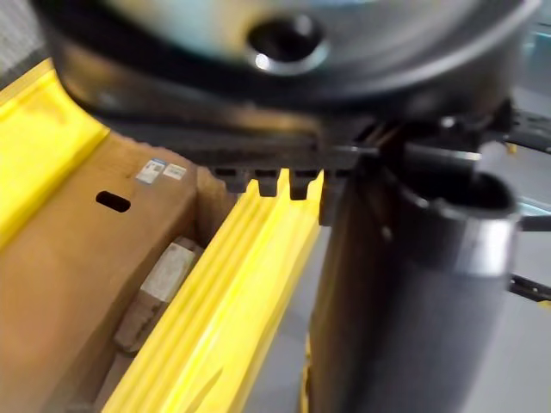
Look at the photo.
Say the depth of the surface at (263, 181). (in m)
Approximately 0.162m
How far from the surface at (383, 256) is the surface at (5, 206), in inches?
Approximately 26.2in
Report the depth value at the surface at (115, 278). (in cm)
Approximately 43.7cm
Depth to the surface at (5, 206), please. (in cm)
Approximately 45.4cm
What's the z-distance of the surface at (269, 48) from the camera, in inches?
Approximately 1.8in
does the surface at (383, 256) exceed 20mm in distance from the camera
Yes
